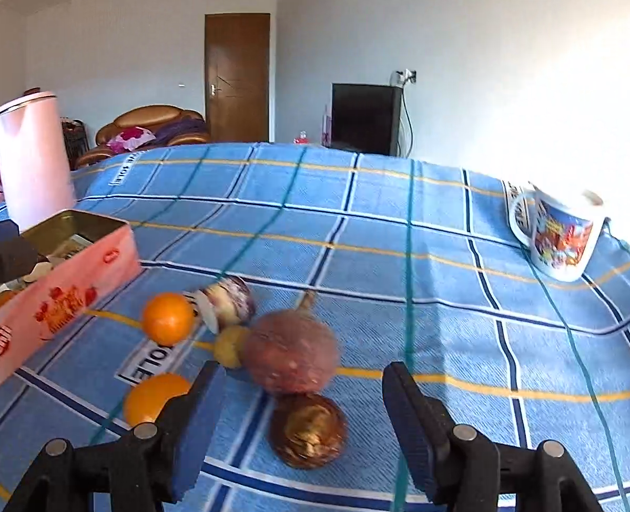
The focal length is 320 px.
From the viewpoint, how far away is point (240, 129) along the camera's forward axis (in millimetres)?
4242

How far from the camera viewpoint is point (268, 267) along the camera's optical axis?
0.935 ft

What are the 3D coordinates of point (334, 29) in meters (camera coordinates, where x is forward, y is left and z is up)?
(2.197, -0.180, 1.884)

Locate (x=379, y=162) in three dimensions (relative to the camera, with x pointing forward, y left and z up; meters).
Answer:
(0.434, -0.091, 0.132)

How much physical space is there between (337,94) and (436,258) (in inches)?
79.99

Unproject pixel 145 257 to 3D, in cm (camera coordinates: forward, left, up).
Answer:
(29.3, 16.9, 0.1)

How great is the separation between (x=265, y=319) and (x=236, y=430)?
0.061 metres

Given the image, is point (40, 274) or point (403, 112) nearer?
point (40, 274)

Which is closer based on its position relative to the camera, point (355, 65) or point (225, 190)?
point (225, 190)

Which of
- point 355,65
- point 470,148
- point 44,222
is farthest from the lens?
point 355,65

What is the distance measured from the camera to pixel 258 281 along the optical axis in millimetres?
266

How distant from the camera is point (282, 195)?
0.416 metres

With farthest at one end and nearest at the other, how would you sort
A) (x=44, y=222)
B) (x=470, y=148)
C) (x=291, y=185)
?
1. (x=470, y=148)
2. (x=291, y=185)
3. (x=44, y=222)

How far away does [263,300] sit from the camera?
24.3 cm

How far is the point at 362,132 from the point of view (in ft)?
5.927

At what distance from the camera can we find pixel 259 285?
0.860ft

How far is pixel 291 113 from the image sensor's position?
3600 millimetres

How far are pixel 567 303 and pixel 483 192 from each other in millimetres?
198

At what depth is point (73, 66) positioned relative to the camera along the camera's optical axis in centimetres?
277.2

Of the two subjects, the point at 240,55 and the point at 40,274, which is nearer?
the point at 40,274

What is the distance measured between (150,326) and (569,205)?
1.271 feet

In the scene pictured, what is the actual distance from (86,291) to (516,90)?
138.4cm

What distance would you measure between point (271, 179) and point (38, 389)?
0.370m
